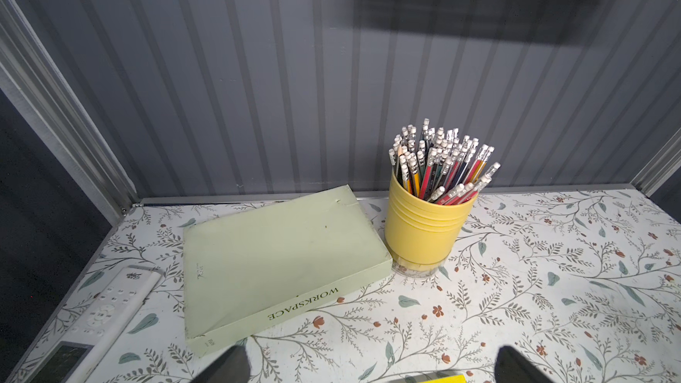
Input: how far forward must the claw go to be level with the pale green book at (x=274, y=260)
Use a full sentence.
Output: The approach-axis offset between the TCP and the pale green book at (x=274, y=260) is 23.7 cm.
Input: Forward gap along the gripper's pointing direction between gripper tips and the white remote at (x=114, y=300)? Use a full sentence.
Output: Along the tool axis, the white remote at (x=114, y=300) sits beyond the tool tip by 18.8 cm.
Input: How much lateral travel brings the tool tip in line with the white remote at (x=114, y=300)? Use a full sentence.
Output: Laterally, the white remote at (x=114, y=300) lies away from the gripper tips by 33.2 cm left.
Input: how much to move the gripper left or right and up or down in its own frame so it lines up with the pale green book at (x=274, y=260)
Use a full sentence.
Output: To center the pale green book at (x=274, y=260) on the tool axis, the gripper moves 13.6 cm left and 13.8 cm down.
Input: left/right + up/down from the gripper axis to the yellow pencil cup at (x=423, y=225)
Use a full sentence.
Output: In the tool frame, pointing the fingers straight at the yellow pencil cup at (x=423, y=225) calls for a shift of 6.7 cm right and 7.6 cm down.
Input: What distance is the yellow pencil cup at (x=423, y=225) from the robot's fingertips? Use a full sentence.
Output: The yellow pencil cup at (x=423, y=225) lies roughly 24.5 cm from the fingertips.
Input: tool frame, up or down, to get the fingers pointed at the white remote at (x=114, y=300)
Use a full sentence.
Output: For pointing at the white remote at (x=114, y=300), the required vertical shift in the tool frame is down.
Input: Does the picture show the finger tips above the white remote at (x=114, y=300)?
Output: No.
